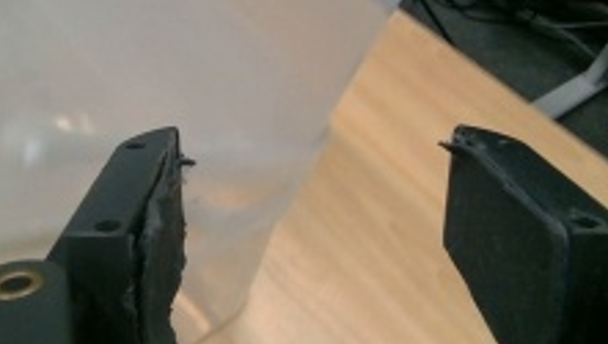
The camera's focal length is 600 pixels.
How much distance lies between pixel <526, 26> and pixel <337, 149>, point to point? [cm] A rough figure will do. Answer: 163 cm or so.
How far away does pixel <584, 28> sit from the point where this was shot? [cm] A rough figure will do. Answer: I'd say 182 cm.
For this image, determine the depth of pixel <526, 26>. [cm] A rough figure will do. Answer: Its depth is about 183 cm.
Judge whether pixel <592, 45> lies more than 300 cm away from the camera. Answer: No.
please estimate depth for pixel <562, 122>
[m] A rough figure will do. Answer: Pixel <562, 122> sits about 1.56 m away.
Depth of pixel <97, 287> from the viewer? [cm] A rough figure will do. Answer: Looks like 7 cm.
